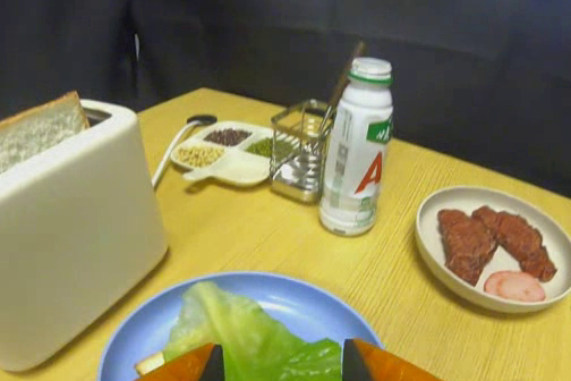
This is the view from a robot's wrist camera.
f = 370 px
Query: A tool is carried from the white toaster at (23, 252) straight over to the white bottle at (359, 135). Does it head left or right in the picture?
A) left B) right
Result: B
Query: Sorting by position in the frame with the lowest in the image listed first, which of the white bottle at (359, 135) or the white toaster at (23, 252) comes first?
A) the white toaster B) the white bottle
Result: A
Query: Does the beige plate at (460, 197) come after or before the image centre in a right-to-left scan?
A) before B) after
Result: A
Query: Which way should the white toaster at (23, 252) slide to get farther from the centre of the photo, right or left?
A) right B) left
Result: B
